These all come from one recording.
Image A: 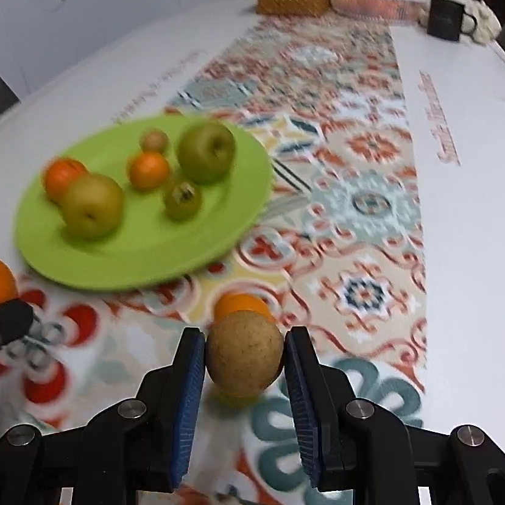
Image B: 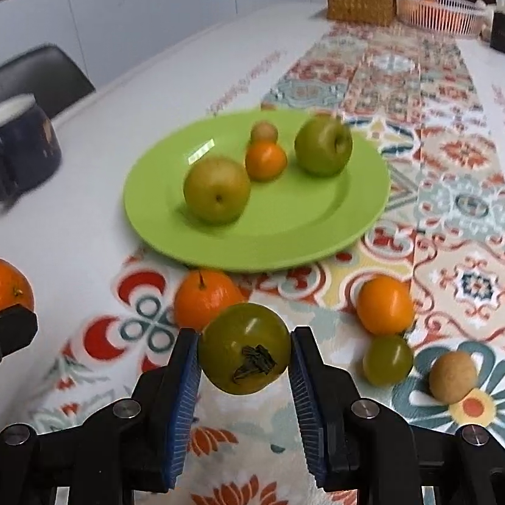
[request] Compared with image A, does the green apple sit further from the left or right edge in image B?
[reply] left
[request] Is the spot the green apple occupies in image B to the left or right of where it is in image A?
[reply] right
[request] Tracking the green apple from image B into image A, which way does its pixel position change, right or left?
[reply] left
